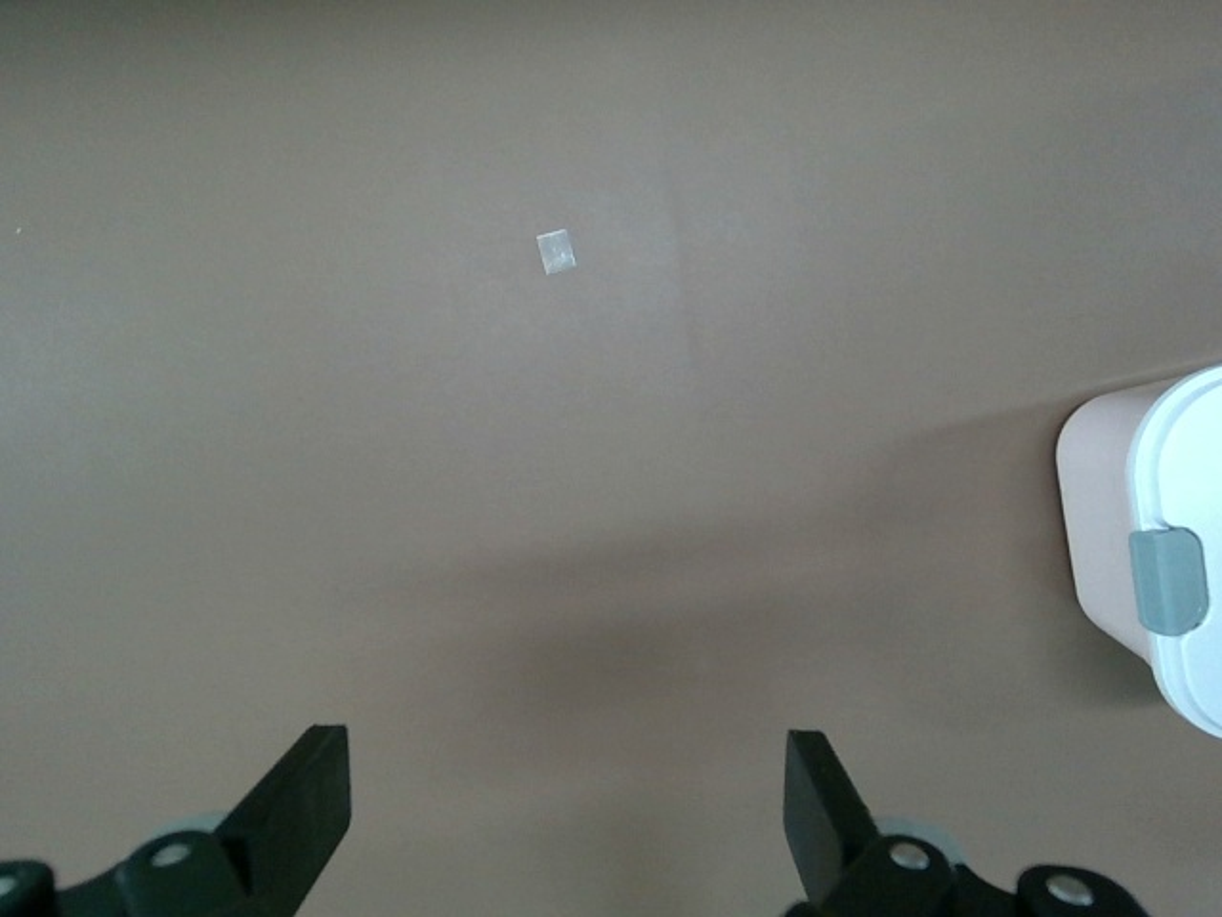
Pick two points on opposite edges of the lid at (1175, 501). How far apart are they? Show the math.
Physical span ≈ 20.1 cm
Edge pixels: (1175, 386), (1175, 705)
Apparent span = 705 - 386 = 319 px
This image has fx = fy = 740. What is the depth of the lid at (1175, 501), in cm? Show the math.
Depth = focal length * physical span / apparent span = 740 * 20.1 / 319 = 46.6 cm
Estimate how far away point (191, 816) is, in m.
0.63
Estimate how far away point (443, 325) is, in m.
0.58
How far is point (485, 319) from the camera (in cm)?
57.8
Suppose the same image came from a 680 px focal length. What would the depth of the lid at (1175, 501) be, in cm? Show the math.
Depth = focal length * physical span / apparent span = 680 * 20.1 / 319 = 42.8 cm
